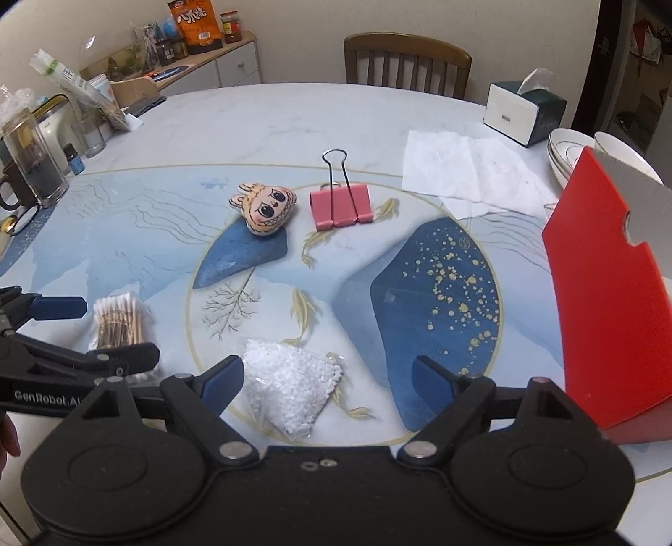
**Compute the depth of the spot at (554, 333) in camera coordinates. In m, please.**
approx. 0.201 m

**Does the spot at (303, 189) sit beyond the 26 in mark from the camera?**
no

